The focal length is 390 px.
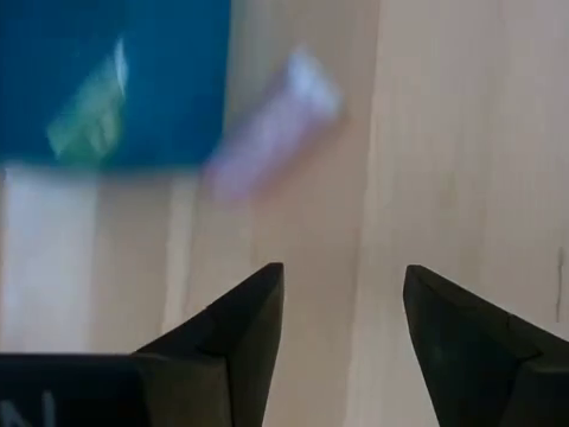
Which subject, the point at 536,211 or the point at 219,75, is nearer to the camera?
the point at 536,211

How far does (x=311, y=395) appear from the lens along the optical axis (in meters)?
0.163

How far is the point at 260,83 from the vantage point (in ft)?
0.577

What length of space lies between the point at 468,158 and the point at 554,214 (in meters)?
0.036

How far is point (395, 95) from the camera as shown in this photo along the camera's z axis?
0.505 ft

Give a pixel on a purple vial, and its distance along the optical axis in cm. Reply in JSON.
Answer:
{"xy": [274, 122], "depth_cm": 14.8}

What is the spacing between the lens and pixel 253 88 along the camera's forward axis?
177mm

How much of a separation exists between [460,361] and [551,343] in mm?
17

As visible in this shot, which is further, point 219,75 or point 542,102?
point 219,75

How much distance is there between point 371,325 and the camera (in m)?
0.154

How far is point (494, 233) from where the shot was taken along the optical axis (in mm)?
139

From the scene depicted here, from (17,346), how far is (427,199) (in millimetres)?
236

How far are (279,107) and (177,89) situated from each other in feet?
0.131

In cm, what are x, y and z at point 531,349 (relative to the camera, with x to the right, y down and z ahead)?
(4.0, 2.2, 5.9)

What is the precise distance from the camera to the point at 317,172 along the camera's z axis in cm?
16.5

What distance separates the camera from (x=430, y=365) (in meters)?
0.086

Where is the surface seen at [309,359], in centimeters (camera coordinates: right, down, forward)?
(1.1, 6.3, 16.3)

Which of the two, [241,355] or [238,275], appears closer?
[241,355]
